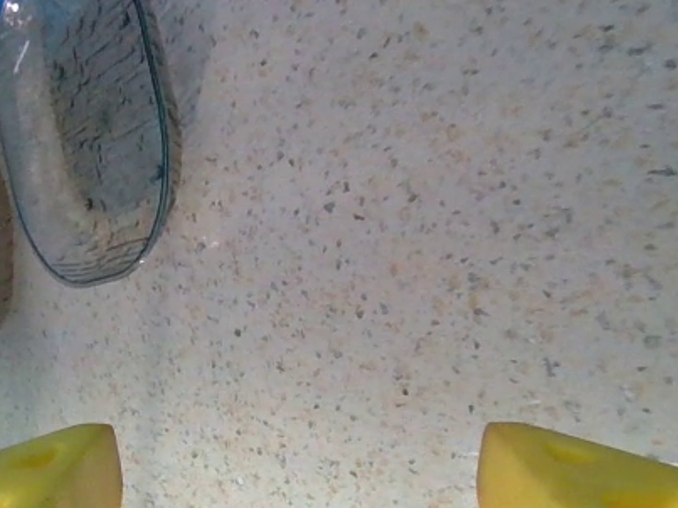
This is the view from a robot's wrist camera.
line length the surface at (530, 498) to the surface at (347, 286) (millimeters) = 135
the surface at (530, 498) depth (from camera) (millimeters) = 78
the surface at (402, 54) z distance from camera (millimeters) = 182
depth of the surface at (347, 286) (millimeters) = 210
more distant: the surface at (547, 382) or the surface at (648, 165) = surface at (547, 382)
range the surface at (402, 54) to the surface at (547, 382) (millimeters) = 95
